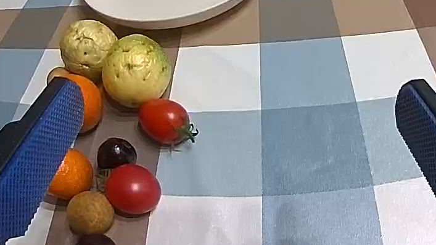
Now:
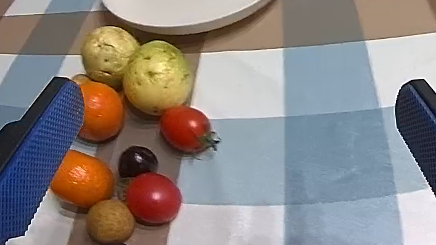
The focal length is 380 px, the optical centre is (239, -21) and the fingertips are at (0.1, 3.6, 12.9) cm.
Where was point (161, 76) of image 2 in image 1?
[139, 68]
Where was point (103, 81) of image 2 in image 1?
[82, 74]
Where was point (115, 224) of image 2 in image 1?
[95, 215]
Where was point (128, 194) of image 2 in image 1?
[107, 185]
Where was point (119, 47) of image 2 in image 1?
[98, 40]
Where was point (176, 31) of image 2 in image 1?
[155, 26]
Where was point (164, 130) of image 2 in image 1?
[142, 122]
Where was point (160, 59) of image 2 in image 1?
[138, 52]
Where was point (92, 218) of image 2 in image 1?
[72, 210]
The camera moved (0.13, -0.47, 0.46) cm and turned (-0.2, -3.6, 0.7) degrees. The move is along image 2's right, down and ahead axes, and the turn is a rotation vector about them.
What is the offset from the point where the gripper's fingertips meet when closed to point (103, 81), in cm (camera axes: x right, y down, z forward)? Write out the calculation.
Match in image 1: (82, 74)
Lens distortion: too large to triangulate
Depth by eye ≈ 25.7 cm
Right of the camera ≈ -9.9 cm
Down from the camera ≈ 7.5 cm
Offset = (right, down, depth) - fingertips = (-9.9, 7.5, 25.7) - (0.1, 3.6, 12.9) = (-10.0, 3.9, 12.8) cm
Would closing now pinch that exact spot? no
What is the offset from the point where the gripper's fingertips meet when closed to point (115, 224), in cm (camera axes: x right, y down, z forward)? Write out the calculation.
Match in image 1: (95, 215)
Lens distortion: too large to triangulate
Depth by eye ≈ 16.8 cm
Right of the camera ≈ -6.8 cm
Down from the camera ≈ 13.5 cm
Offset = (right, down, depth) - fingertips = (-6.8, 13.5, 16.8) - (0.1, 3.6, 12.9) = (-6.9, 9.9, 3.9) cm
Would closing now pinch that exact spot? no
